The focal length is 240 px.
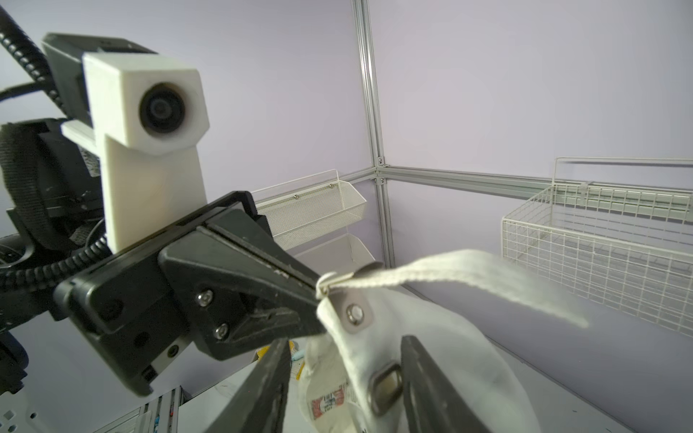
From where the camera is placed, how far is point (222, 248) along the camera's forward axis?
114mm

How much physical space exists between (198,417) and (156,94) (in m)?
0.731

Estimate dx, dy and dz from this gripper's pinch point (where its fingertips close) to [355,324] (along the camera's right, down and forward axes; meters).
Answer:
(0.005, -0.010, -0.003)

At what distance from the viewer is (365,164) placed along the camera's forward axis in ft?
2.654

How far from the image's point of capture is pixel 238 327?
0.426ft

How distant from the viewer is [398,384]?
87 mm

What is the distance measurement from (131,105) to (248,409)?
103 mm

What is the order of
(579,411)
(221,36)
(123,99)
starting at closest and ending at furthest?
(123,99) < (579,411) < (221,36)

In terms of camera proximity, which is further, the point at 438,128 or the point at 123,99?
the point at 438,128

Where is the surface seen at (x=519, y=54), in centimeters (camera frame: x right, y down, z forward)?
(30.3, -24.8, 41.2)

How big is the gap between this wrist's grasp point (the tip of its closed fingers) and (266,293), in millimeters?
39

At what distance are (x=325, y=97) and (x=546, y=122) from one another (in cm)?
51.7

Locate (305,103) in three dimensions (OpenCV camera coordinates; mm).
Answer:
(-102, -279, 674)

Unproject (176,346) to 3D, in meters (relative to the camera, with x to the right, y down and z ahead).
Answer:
(-0.089, 0.068, 0.130)

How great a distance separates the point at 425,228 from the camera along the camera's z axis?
73.0 cm

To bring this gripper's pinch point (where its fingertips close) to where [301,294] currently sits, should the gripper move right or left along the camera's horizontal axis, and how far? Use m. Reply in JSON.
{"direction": "left", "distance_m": 0.018}

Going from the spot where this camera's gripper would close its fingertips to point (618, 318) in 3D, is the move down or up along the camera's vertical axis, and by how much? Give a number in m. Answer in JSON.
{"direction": "down", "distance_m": 0.118}

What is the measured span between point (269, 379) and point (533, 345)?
693mm

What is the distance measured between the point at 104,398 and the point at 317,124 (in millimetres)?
833

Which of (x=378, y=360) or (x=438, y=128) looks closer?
(x=378, y=360)

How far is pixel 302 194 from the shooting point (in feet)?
2.278

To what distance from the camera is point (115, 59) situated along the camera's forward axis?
0.289 ft

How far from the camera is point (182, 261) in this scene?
106 millimetres

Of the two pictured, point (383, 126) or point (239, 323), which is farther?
point (383, 126)

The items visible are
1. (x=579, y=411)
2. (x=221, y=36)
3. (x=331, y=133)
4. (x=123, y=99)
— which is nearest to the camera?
(x=123, y=99)

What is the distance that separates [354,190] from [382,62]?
0.350 metres

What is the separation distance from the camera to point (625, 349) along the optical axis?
40.8 cm
